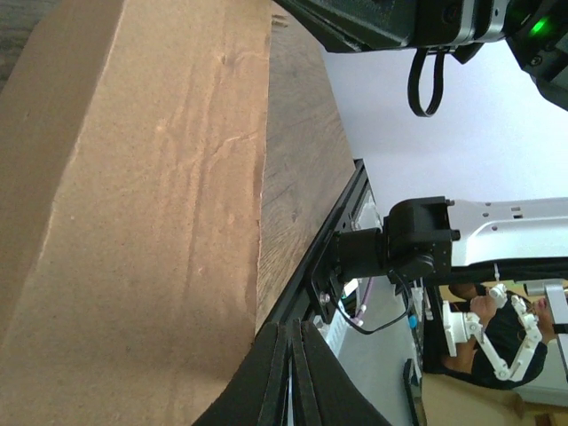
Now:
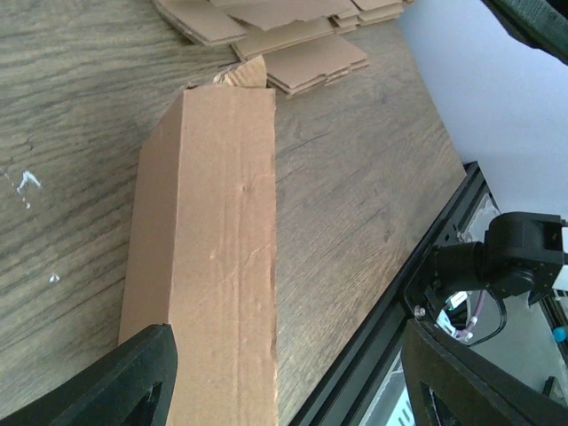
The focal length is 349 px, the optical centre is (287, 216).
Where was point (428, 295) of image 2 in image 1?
[332, 281]
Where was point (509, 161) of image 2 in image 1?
[390, 162]
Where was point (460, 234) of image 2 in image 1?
[353, 223]
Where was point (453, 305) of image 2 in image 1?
[346, 294]
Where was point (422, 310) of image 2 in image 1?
[327, 296]
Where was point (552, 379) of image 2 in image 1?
[410, 361]
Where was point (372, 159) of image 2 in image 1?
[283, 130]
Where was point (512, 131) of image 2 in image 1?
[396, 133]
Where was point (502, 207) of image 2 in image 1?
[380, 204]
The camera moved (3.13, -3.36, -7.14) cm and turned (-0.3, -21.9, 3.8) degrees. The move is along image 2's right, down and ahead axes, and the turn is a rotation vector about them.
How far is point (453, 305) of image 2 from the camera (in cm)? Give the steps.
In image 1: (346, 294)
Lens distortion: small
Corrected for the turn = (346, 294) rotated by (0.3, 21.9, -3.8) degrees = (507, 295)
Parallax in x = 507 - 453 = 54 px
Pixels from centre = 507 - 287 = 220 px
Depth = (focal length * move right - pixels from centre * move ahead) / parallax = (349 * 3.13 - 220 * (-7.14)) / 54 = (1092.37 - (-1570.8)) / 54 = 2663.17 / 54 = 49.3 cm
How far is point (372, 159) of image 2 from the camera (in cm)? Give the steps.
In image 1: (283, 130)
Lens distortion: small
Corrected for the turn = (283, 130) rotated by (0.3, 21.9, -3.8) degrees = (416, 118)
Parallax in x = 416 - 372 = 44 px
Pixels from centre = 416 - 287 = 129 px
Depth = (focal length * move right - pixels from centre * move ahead) / parallax = (349 * 3.13 - 129 * (-7.14)) / 44 = (1092.37 - (-921.06)) / 44 = 2013.43 / 44 = 45.8 cm
